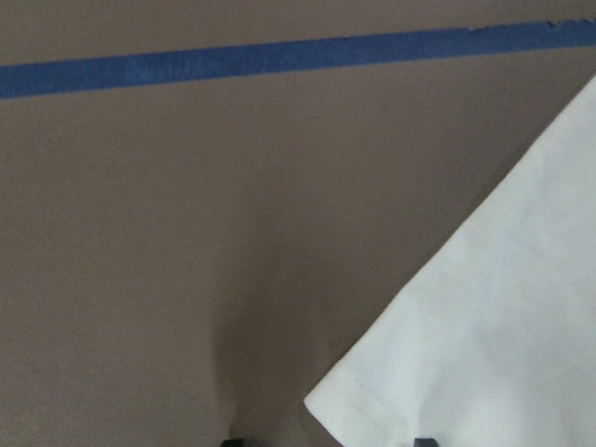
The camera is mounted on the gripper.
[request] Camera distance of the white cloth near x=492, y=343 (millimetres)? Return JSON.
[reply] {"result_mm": 156}
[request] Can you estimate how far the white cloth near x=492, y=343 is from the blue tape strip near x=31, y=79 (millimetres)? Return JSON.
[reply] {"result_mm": 180}
